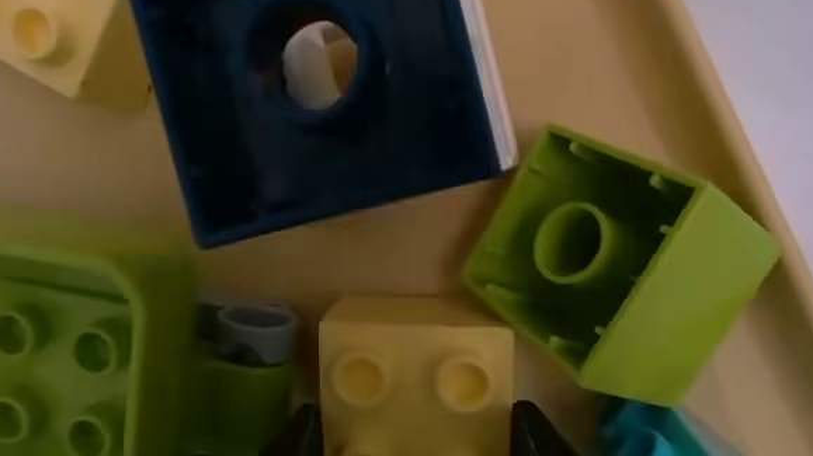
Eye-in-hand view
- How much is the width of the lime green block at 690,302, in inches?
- 1.6 in.
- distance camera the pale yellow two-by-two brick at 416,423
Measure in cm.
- 8.9 cm.
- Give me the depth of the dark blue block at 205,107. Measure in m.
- 0.066 m.
